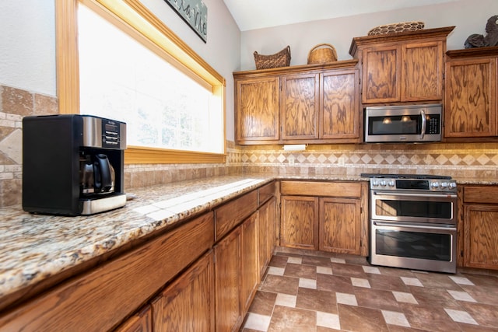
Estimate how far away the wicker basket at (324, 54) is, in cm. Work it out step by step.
Edge pixels: (307, 55), (336, 52)
Real span ≈ 35.5 cm
Apparent span = √((336 − 307)² + (55 − 52)²) = 29 px
Focal length ≈ 230 px
Depth = focal length × real span ÷ apparent span = 230 × 35.5 ÷ 29 = 281.6 cm
